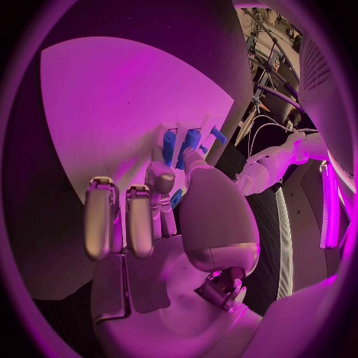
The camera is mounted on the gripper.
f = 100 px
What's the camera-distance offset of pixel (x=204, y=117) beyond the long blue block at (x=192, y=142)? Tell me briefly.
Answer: It's 1.6 inches farther away.
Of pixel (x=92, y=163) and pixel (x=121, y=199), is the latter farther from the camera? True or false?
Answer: true
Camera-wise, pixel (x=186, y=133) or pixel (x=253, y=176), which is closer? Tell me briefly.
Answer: The nearer one is pixel (x=186, y=133).
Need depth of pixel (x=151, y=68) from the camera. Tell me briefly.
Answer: Roughly 2.6 inches.
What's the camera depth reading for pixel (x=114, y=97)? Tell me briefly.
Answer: It's 2.4 inches away.
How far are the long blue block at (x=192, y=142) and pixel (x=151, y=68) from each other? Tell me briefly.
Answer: 3.8 inches or so.
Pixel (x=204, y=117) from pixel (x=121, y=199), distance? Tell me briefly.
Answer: My estimate is 7.6 inches.
